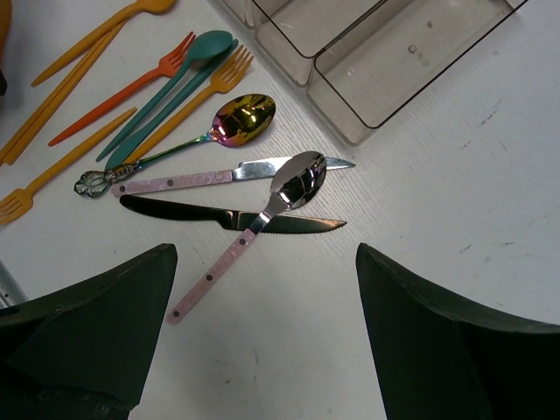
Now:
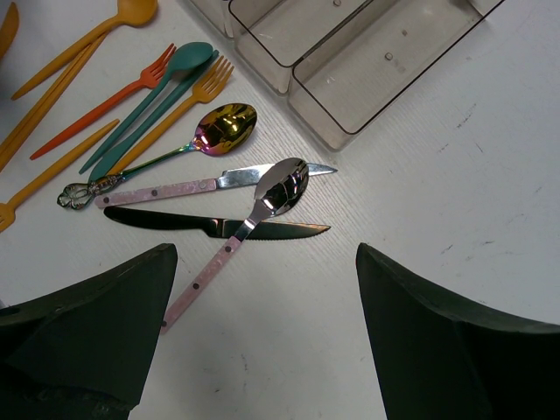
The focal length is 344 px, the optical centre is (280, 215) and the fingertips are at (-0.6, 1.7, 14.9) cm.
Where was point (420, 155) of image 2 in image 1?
[441, 152]
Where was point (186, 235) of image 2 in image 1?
[200, 226]
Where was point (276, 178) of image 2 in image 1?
[294, 172]
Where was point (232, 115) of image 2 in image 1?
[251, 106]
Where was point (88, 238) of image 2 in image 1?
[104, 226]
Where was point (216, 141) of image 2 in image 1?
[233, 132]
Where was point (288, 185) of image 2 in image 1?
[305, 178]
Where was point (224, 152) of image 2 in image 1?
[241, 144]
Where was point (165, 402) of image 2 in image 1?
[176, 391]
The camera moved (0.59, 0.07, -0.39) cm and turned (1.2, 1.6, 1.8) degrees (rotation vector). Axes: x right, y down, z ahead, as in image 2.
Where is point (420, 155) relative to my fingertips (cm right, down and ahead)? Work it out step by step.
In image 1: (441, 152)
Lens distortion: small
With the camera's turn undone = (441, 152) rotated by (-1.2, -1.6, -1.8) degrees = (427, 155)
Parallax in x = 427 - 420 = 7 px, too small to triangulate
Depth ≈ 35.0 cm
Right of the camera ≈ 14.4 cm
Down from the camera ≈ -6.1 cm
Offset = (right, down, depth) - fingertips = (14.4, -6.1, 35.0) - (-0.6, 1.7, 14.9) = (15.0, -7.8, 20.1) cm
If I closed now, would that point be between the fingertips? no
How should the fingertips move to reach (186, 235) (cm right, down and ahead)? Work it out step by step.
In image 1: (200, 226)
Lens distortion: small
With the camera's turn undone = (200, 226) rotated by (-1.2, -1.6, -1.8) degrees = (190, 236)
Parallax in x = 190 - 186 = 4 px, too small to triangulate
Depth ≈ 33.3 cm
Right of the camera = (x - centre x) × depth / focal length = (186 - 280) × 33.3 / 344 = -9.1 cm
Down from the camera = (y - centre y) × depth / focal length = (235 - 215) × 33.3 / 344 = 1.9 cm
Offset = (right, down, depth) - fingertips = (-9.1, 1.9, 33.3) - (-0.6, 1.7, 14.9) = (-8.5, 0.2, 18.4) cm
If I closed now, would that point be between the fingertips? no
